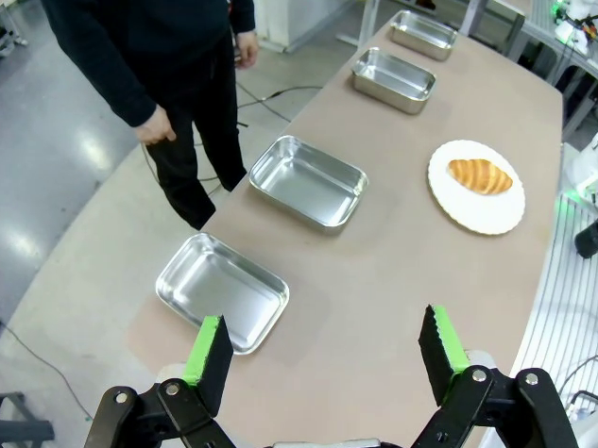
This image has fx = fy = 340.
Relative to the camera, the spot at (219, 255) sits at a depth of 55.4 cm.
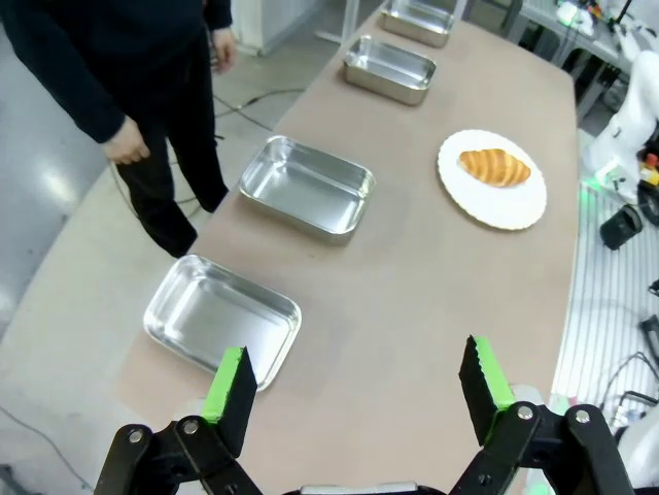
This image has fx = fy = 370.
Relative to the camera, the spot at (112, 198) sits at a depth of 159.4 cm.
